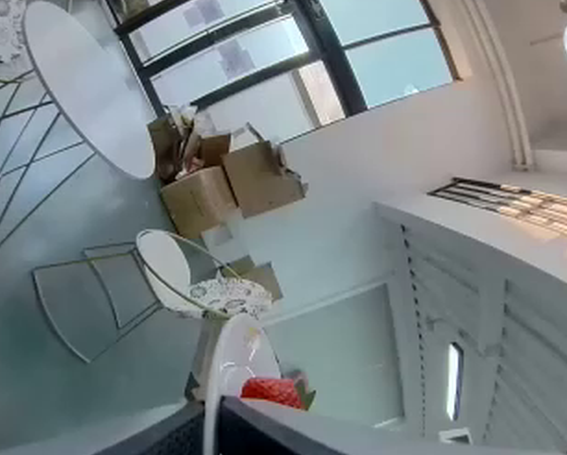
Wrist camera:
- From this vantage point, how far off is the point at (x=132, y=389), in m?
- 1.057 m
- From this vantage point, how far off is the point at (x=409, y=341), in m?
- 4.517 m
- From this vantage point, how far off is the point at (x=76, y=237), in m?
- 1.124 m
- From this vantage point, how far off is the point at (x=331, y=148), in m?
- 3.828 m
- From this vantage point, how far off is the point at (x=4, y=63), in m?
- 0.430 m
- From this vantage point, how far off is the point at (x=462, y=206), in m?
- 3.032 m
